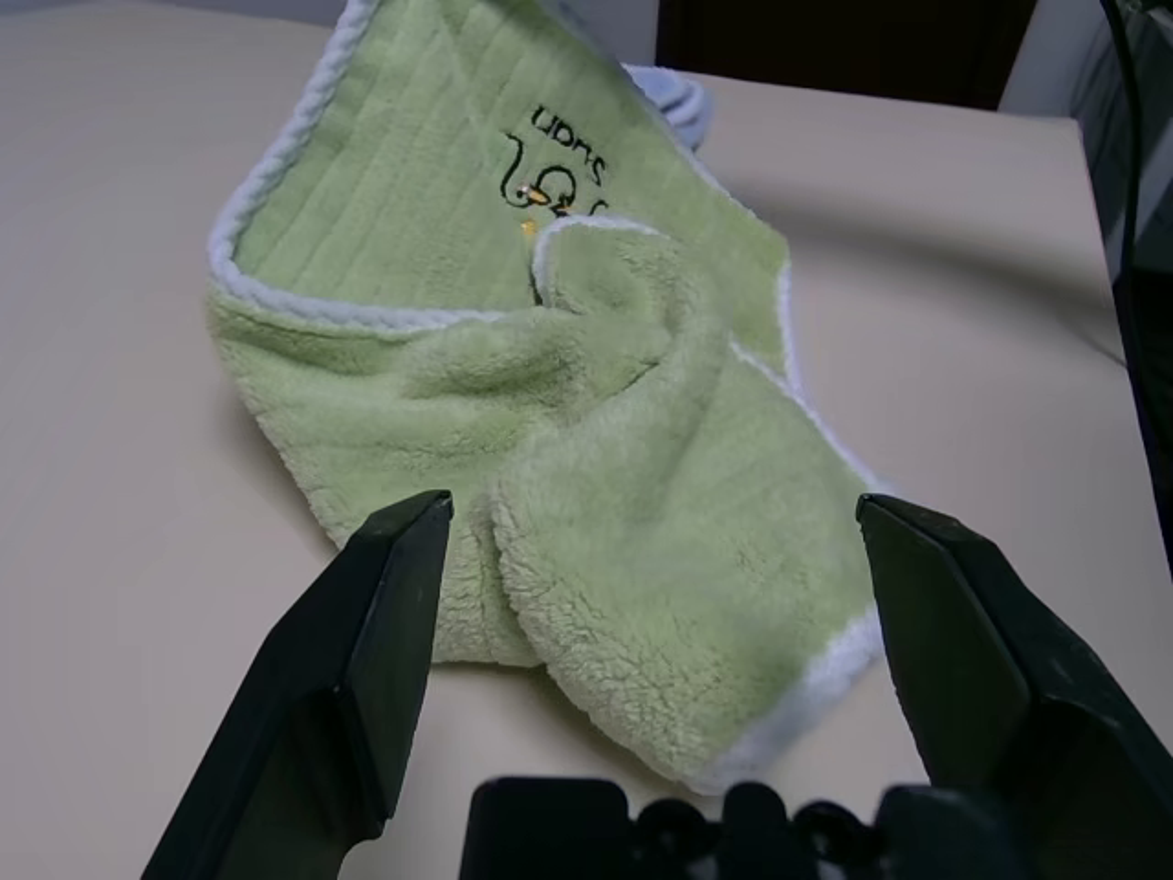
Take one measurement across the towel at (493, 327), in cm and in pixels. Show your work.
Real size: about 24.0 cm
Endpoints: (293, 116), (840, 693)
Apparent size = sqrt((840 - 293)^2 + (693 - 116)^2) = 795 px
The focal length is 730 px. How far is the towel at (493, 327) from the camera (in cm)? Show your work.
Distance from the camera = focal length * real size / apparent size = 730 * 24.0 / 795 = 22.0 cm
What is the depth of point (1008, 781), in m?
0.080
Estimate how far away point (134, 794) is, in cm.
17.3
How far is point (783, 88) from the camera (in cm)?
69.4
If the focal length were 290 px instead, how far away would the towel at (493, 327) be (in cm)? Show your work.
Distance from the camera = focal length * real size / apparent size = 290 * 24.0 / 795 = 8.8 cm
